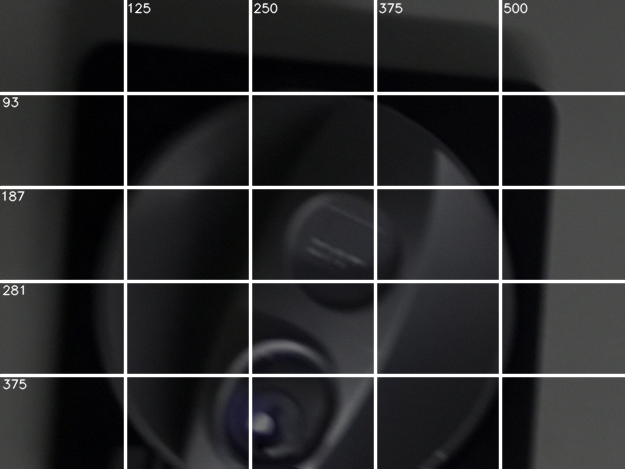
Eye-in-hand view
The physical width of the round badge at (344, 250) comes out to 0.019m.
